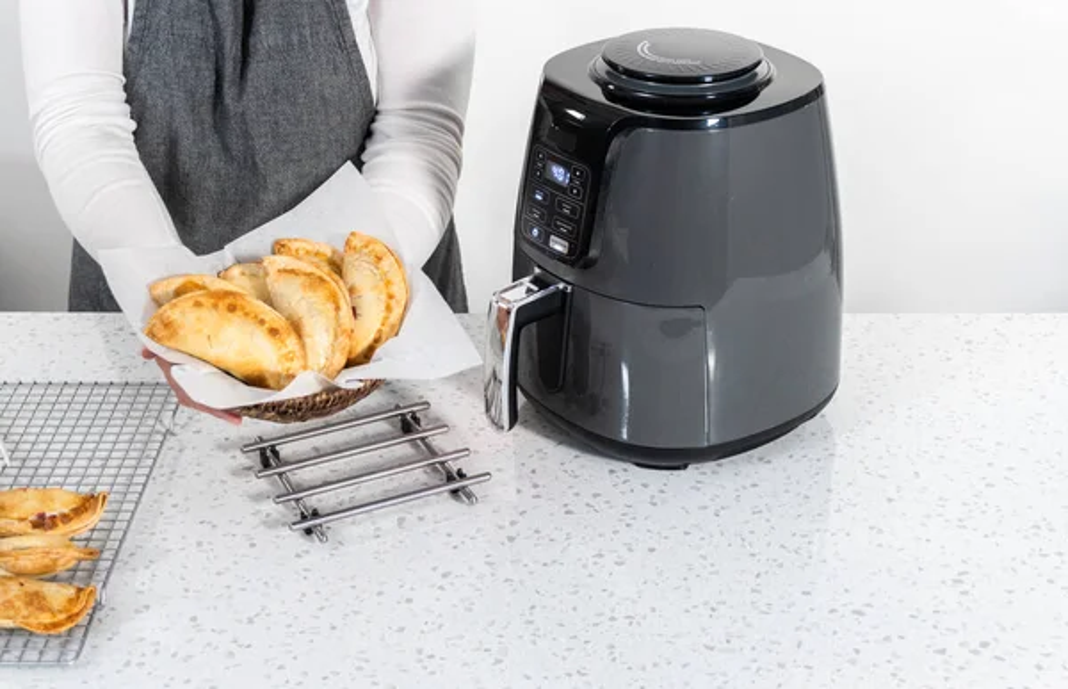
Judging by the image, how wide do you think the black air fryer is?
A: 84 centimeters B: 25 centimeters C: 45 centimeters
B
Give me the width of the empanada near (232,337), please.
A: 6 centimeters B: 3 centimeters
A
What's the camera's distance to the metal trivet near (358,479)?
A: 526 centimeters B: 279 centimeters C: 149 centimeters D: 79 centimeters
C
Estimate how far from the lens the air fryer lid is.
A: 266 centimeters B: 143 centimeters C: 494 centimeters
B
